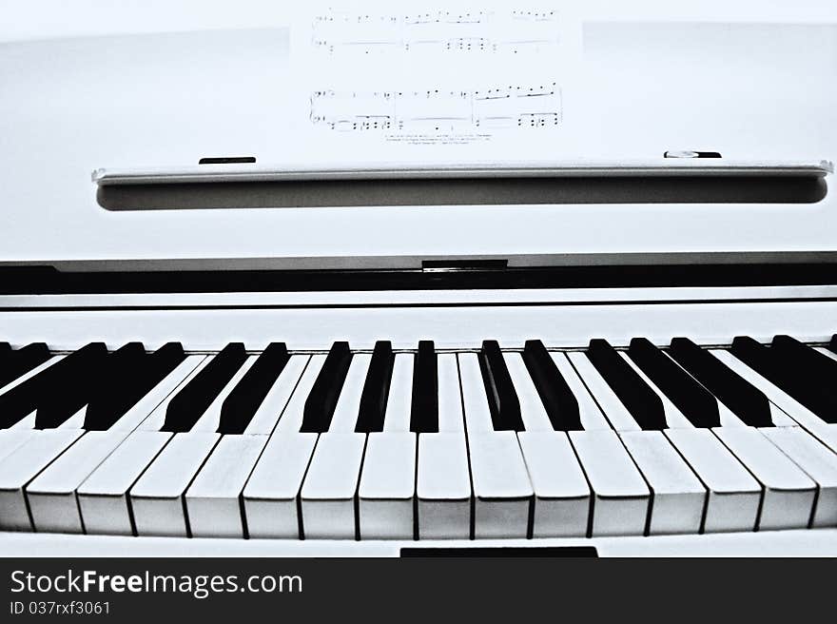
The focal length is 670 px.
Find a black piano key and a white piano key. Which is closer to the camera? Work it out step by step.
Black piano key: pixel (723, 382), depth: about 39.0 cm
White piano key: pixel (86, 460), depth: about 33.3 cm
Comparison: 33.3 < 39.0
Closer: white piano key
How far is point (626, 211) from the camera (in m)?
0.483
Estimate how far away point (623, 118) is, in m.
0.495
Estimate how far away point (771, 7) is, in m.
0.496
